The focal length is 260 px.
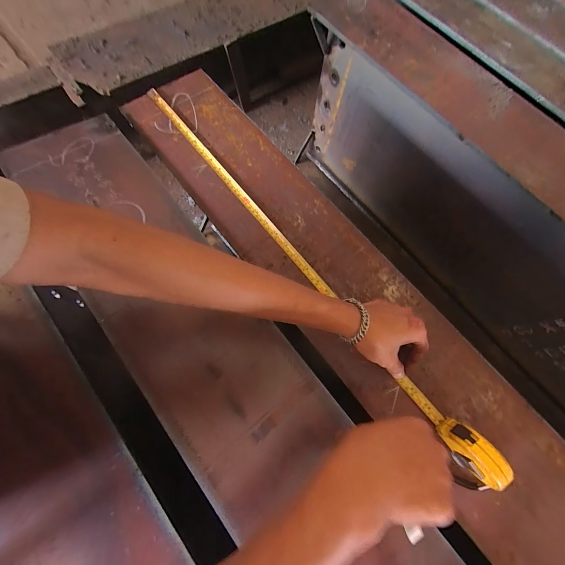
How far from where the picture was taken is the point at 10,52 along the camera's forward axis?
51.40 inches

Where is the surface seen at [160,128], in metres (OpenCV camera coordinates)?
(-0.216, -0.274, 0.460)

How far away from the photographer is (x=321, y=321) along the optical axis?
27.0 centimetres

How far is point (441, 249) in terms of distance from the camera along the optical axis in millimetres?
888

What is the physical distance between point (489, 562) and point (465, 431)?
0.156 metres

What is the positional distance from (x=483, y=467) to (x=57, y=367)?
20.12 inches

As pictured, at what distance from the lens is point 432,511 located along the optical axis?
0.201 meters

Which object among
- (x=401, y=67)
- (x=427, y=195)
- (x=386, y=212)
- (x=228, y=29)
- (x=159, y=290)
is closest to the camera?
(x=159, y=290)

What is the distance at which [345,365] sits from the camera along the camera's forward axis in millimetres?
365

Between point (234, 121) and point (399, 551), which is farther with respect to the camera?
point (234, 121)

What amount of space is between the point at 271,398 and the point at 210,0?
57.60 inches

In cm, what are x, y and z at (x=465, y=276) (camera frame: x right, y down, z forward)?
(60.3, -2.0, 85.3)

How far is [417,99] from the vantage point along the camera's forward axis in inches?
21.09

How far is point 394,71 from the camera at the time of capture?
0.570 metres

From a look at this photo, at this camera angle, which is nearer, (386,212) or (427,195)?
(427,195)

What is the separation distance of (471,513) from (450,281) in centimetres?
74.6

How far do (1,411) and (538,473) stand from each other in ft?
2.192

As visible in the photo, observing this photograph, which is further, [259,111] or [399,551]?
[259,111]

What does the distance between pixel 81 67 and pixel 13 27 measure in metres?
0.764

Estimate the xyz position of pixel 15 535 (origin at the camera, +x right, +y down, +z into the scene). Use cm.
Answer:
(-28.3, 26.9, 27.5)

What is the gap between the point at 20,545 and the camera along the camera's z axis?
0.895ft

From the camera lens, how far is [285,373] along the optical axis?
348 millimetres

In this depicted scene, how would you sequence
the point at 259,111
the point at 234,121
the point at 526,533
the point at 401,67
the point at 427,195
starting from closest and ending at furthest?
the point at 526,533 < the point at 234,121 < the point at 401,67 < the point at 427,195 < the point at 259,111
